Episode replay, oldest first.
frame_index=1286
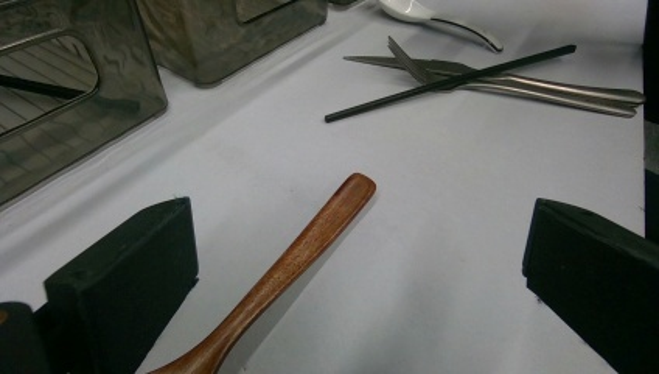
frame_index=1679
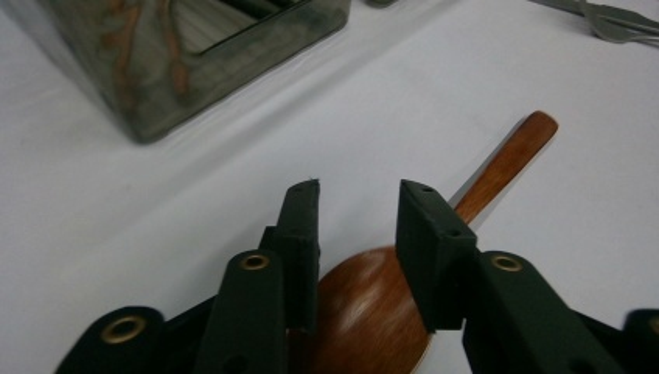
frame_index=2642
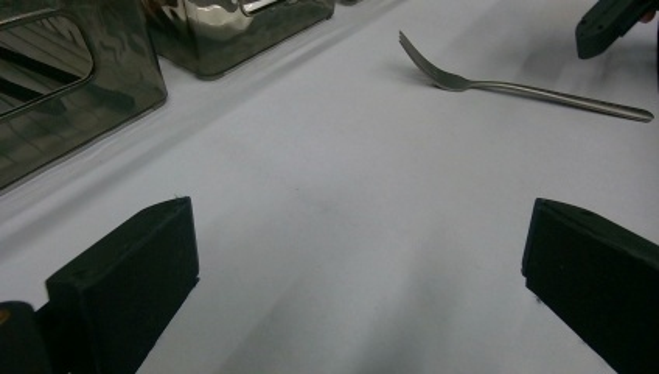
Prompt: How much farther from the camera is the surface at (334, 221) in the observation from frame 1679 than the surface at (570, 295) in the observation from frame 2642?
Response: 76 millimetres.

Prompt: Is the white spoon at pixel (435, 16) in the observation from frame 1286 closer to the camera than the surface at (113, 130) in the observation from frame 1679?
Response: No.

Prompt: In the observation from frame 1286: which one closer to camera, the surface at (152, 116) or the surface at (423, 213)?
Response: The surface at (423, 213).

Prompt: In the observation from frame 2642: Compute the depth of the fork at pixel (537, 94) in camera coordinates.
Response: 241 millimetres.

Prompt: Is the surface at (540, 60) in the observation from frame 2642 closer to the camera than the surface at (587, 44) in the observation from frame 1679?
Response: No.

